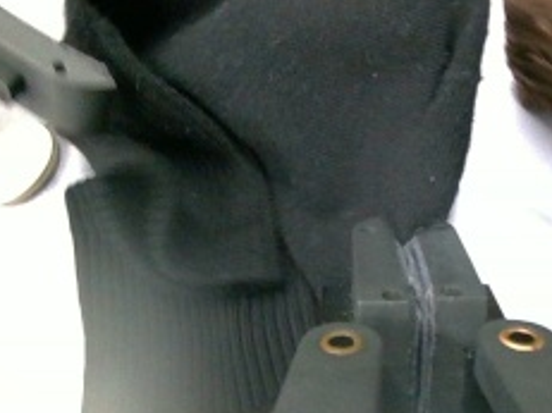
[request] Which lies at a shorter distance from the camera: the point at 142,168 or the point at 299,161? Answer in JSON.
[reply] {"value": "point at 299,161"}
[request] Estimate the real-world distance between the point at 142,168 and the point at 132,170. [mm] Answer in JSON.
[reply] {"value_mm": 3}
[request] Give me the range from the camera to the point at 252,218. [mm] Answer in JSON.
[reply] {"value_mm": 137}
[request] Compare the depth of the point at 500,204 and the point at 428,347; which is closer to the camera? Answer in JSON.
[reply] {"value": "point at 428,347"}
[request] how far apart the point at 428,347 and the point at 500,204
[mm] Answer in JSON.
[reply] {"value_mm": 79}
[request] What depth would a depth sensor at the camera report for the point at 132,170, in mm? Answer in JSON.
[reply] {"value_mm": 161}
